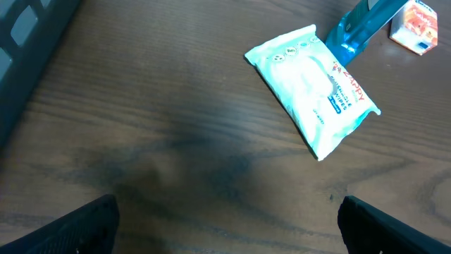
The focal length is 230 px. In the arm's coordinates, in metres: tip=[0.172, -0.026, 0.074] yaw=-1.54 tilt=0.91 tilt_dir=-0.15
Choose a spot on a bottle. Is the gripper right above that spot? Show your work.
Bottle: pixel (365, 20)
Spot straight below the gripper: (199, 218)
Error right in the picture ~ 0.145 m
Error up in the picture ~ 0.182 m
Picture right, in the arm's axes = (cos(yaw), sin(yaw)) = (cos(-1.54), sin(-1.54)) = (0.031, -1.000)
Picture up, in the arm's axes = (-sin(yaw), cos(yaw)) = (1.000, 0.031)
Move = error right * picture right + error up * picture up = 0.145 * (0.031, -1.000) + 0.182 * (1.000, 0.031) = (0.186, -0.139) m
Target = tip + move = (0.172, -0.026) + (0.186, -0.139) = (0.358, -0.165) m
Length of the move = sqrt(0.186**2 + (-0.139)**2) = 0.232 m
Lined up (within 0.02 m)? 0.232 >= 0.02, so no
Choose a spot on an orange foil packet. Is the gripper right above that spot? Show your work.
Orange foil packet: pixel (414, 32)
Spot straight below the gripper: (199, 218)
Error right in the picture ~ 0.263 m
Error up in the picture ~ 0.230 m
Picture right, in the arm's axes = (cos(yaw), sin(yaw)) = (cos(-1.54), sin(-1.54)) = (0.031, -1.000)
Picture up, in the arm's axes = (-sin(yaw), cos(yaw)) = (1.000, 0.031)
Move = error right * picture right + error up * picture up = 0.263 * (0.031, -1.000) + 0.230 * (1.000, 0.031) = (0.238, -0.256) m
Target = tip + move = (0.172, -0.026) + (0.238, -0.256) = (0.410, -0.282) m
Length of the move = sqrt(0.238**2 + (-0.256)**2) = 0.350 m
Lined up (within 0.02 m)? 0.350 >= 0.02, so no
